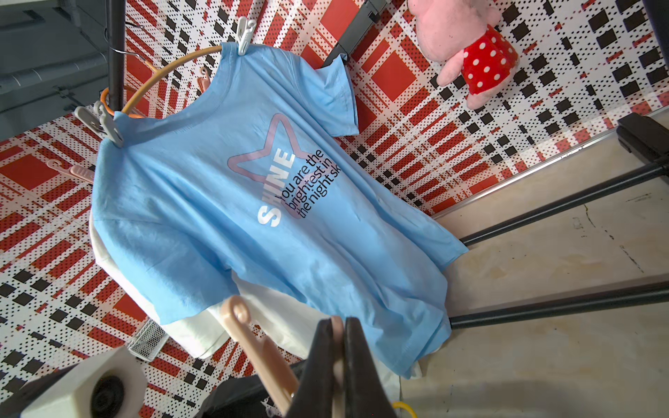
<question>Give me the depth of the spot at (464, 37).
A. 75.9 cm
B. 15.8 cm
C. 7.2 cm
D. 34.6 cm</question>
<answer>D</answer>
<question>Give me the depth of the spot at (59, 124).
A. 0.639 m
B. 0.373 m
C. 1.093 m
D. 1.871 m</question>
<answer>A</answer>
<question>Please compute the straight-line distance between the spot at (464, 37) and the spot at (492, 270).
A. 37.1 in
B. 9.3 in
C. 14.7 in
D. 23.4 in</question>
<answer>C</answer>
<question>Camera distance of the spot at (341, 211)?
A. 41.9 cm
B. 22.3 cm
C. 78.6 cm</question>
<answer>A</answer>
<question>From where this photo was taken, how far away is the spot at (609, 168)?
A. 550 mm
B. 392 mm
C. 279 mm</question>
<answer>B</answer>
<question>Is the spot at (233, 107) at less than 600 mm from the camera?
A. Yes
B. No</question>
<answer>A</answer>
